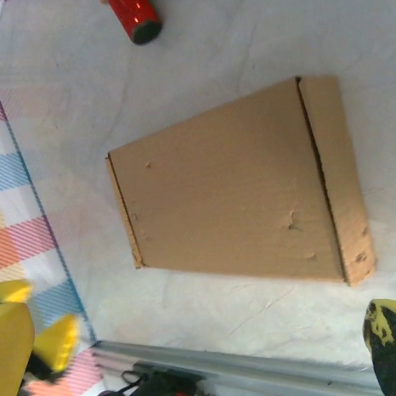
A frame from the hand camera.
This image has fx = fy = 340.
The width across the box @ x=238, y=192 works out to 156 mm.
